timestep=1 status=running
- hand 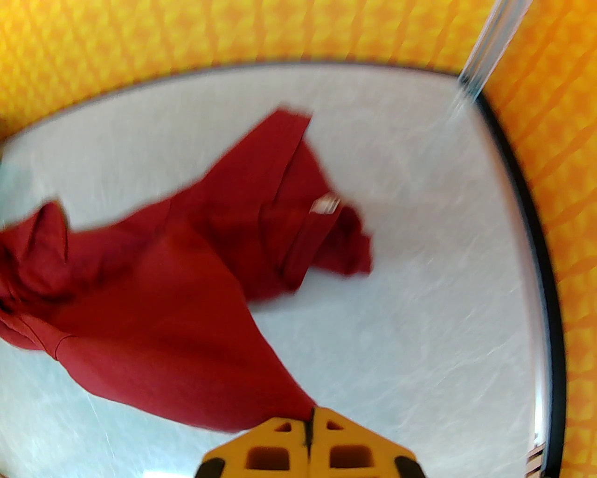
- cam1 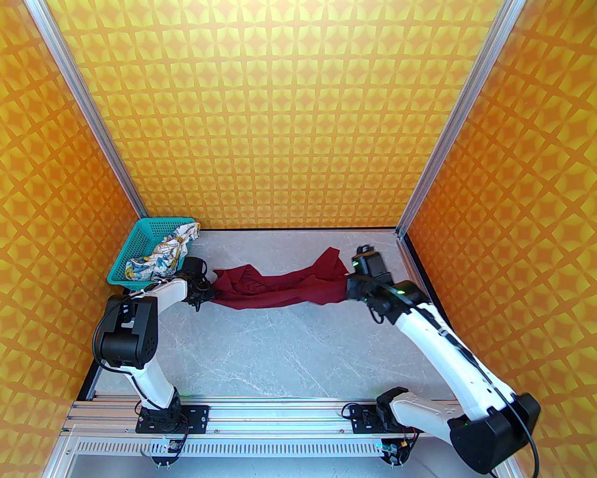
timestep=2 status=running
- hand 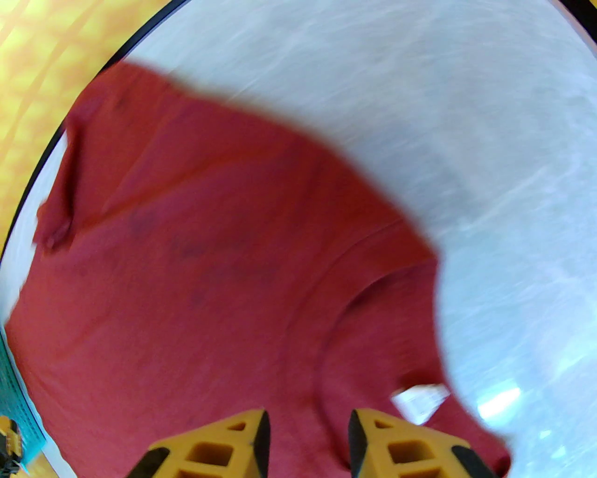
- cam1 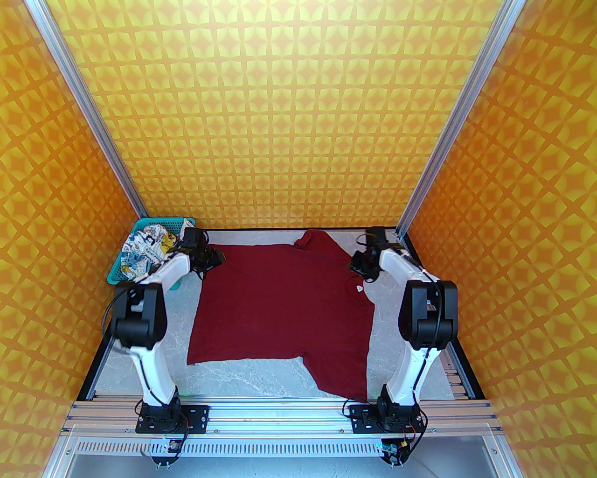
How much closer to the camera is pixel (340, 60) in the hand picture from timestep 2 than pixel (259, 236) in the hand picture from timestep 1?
0.176 m

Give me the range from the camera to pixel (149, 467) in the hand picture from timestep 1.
Around 0.252 m

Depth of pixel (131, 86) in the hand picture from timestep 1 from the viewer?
Around 0.429 m

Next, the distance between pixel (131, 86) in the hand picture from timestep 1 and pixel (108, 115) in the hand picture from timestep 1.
Around 0.072 m

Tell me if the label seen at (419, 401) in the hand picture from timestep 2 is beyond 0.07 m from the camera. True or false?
True

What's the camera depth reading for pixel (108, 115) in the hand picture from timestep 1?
Around 0.407 m

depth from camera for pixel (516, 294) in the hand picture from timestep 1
Around 0.333 m

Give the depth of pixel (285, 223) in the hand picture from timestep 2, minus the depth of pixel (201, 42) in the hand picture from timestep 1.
-0.222 m

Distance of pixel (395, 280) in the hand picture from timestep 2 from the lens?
Around 0.145 m

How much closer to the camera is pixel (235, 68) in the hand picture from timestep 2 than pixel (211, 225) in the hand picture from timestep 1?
0.157 m

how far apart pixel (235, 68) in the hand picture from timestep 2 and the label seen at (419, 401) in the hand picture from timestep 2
Around 0.221 m

